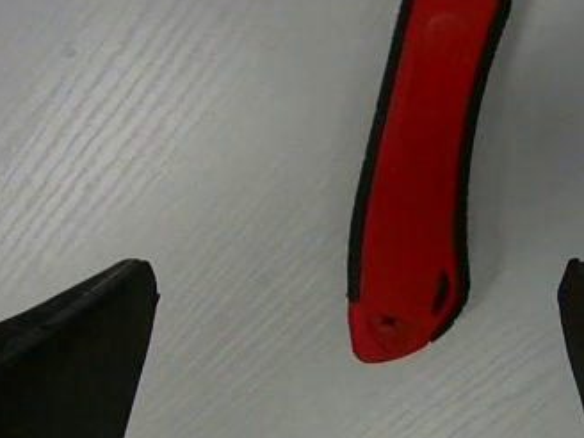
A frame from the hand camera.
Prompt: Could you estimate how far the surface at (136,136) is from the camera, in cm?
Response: roughly 24.5 centimetres

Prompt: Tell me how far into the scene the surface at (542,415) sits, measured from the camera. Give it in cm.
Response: roughly 23.9 centimetres

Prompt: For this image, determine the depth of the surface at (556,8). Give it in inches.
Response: roughly 8.1 inches

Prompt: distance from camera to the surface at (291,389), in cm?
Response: roughly 25.7 centimetres

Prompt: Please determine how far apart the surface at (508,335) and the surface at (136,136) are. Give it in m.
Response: roughly 0.144 metres

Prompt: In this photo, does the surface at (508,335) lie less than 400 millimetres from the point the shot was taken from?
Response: yep

